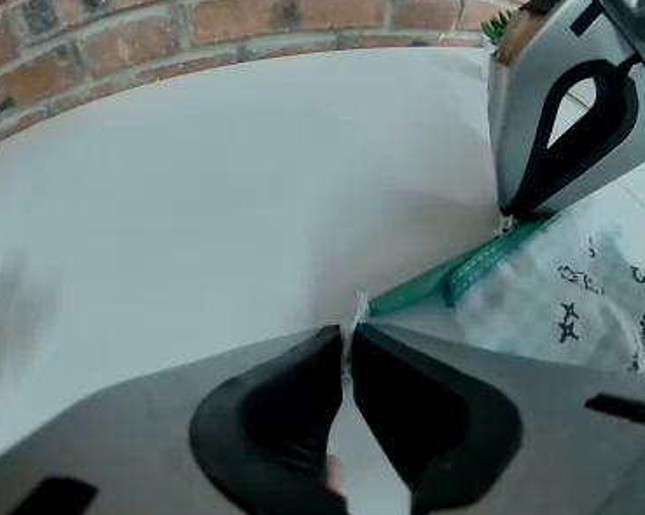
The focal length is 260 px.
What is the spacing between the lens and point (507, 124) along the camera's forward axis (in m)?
0.095

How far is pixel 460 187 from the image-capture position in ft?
0.516

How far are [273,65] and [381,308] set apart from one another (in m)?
0.271

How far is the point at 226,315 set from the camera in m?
0.121

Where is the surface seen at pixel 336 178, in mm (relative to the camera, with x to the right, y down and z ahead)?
(9, -49, 160)

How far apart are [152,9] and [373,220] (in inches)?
11.53

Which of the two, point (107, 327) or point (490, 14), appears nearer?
point (107, 327)

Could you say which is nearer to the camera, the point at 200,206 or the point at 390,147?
the point at 200,206

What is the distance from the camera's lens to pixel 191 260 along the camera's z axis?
0.440 feet

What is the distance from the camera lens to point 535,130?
0.090 meters

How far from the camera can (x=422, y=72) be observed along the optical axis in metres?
0.238

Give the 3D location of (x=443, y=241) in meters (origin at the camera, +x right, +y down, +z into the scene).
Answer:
(0.067, -0.007, 0.139)

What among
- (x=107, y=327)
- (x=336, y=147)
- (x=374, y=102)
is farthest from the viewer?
(x=374, y=102)

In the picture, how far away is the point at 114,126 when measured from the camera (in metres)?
0.193

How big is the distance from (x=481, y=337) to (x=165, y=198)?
0.200 m

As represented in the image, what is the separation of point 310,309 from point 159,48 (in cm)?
30.1

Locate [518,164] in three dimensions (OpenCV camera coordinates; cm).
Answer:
(9.8, -4.2, 10.6)

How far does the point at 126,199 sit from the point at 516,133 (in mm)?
229

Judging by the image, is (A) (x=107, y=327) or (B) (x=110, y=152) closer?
(A) (x=107, y=327)

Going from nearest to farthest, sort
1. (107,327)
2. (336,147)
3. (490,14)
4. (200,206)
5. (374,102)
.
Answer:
1. (107,327)
2. (200,206)
3. (336,147)
4. (374,102)
5. (490,14)

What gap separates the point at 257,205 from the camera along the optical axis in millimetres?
151

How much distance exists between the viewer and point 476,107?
0.675 ft
